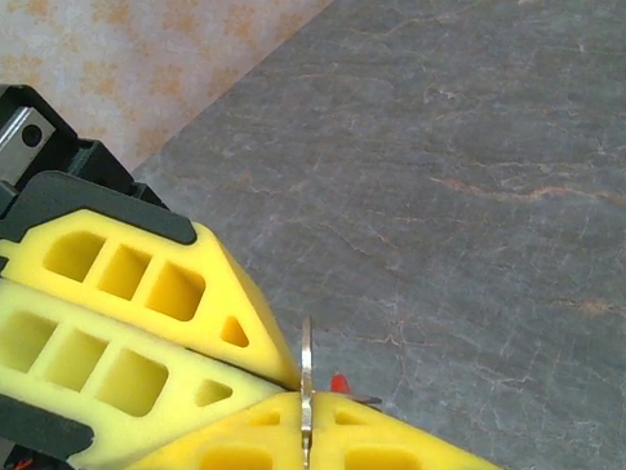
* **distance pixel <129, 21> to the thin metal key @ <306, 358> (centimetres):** 68.8
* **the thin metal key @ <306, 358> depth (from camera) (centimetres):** 8.8
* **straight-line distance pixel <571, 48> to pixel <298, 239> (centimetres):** 34.6
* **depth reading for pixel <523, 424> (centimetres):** 34.2
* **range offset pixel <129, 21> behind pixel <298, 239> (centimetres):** 14.8
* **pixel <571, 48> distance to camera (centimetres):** 52.0
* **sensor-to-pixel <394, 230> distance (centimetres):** 47.2
